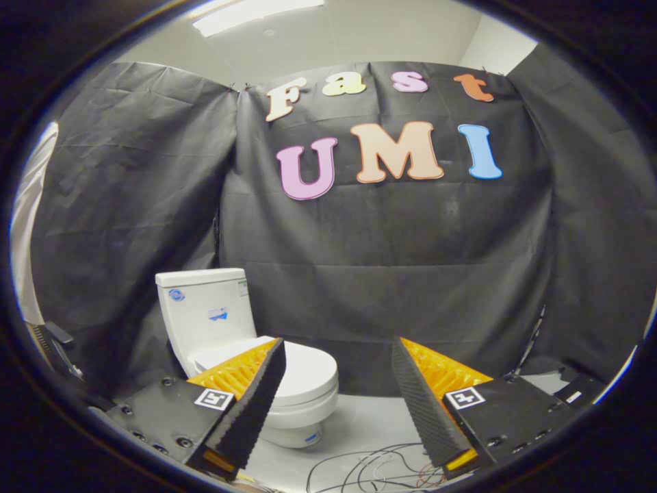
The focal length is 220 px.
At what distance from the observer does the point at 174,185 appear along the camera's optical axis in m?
0.78

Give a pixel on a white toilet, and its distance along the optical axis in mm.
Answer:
(305, 404), 376 mm

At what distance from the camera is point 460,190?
2.349 feet

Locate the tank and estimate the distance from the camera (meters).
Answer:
(206, 315), 0.625 meters

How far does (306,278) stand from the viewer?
0.92 m

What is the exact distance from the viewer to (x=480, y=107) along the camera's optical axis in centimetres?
65.4

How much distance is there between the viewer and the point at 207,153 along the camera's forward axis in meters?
0.92

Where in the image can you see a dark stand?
(55,342)

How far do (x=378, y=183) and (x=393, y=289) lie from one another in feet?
1.53

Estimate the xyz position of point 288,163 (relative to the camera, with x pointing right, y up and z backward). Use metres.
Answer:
(-0.187, 0.431, -0.950)

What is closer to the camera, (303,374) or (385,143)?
(303,374)

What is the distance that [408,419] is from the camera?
0.48m

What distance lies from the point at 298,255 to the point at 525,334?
1.07 metres

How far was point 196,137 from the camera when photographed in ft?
2.84

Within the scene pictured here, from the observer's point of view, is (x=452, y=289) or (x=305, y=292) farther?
(x=305, y=292)

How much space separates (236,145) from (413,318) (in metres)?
1.29

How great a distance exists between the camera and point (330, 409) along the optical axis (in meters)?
0.42

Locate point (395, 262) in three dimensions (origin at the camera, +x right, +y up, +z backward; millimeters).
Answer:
(249, -67, -803)

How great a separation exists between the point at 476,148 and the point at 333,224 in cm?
71.0

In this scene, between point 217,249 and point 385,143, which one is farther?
point 217,249
